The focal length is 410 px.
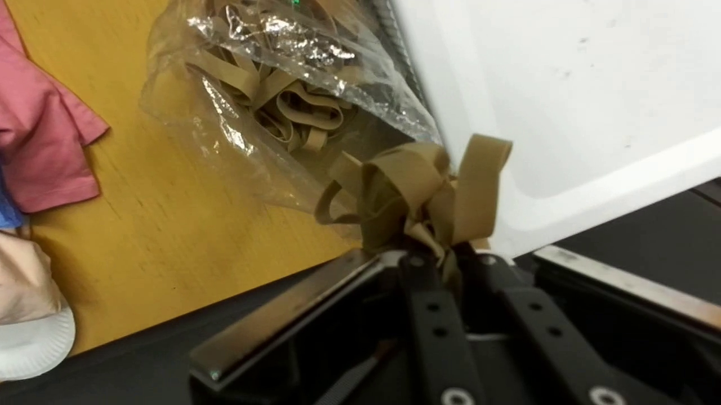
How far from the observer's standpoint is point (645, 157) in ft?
1.061

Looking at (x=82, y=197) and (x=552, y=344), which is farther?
(x=82, y=197)

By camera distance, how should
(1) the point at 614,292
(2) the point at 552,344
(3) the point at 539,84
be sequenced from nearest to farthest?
(2) the point at 552,344, (1) the point at 614,292, (3) the point at 539,84

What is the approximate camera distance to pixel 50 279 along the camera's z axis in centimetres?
45.9

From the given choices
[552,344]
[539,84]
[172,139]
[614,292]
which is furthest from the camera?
[172,139]

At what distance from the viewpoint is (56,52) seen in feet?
1.261

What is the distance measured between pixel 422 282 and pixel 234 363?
1.99 inches

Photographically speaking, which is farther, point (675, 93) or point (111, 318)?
point (111, 318)

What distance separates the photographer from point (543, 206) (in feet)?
1.085

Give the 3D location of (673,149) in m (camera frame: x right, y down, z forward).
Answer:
(0.244, -0.042, 0.324)

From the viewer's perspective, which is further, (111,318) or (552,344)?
(111,318)

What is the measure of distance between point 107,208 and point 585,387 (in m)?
0.510

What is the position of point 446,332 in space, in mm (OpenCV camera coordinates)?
(18, 27, 88)

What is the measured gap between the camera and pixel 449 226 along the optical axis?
138 mm

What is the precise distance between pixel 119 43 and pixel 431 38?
0.991 feet

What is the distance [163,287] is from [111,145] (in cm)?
19.1

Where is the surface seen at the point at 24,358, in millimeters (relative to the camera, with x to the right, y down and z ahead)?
(-444, 205, 546)

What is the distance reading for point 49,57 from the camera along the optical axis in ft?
1.264

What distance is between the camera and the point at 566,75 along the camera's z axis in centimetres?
28.3

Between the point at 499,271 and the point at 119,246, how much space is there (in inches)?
19.42

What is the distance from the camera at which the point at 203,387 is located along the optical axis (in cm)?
8.4

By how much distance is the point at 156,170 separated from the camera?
1.475 feet

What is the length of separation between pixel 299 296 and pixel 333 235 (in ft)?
1.305
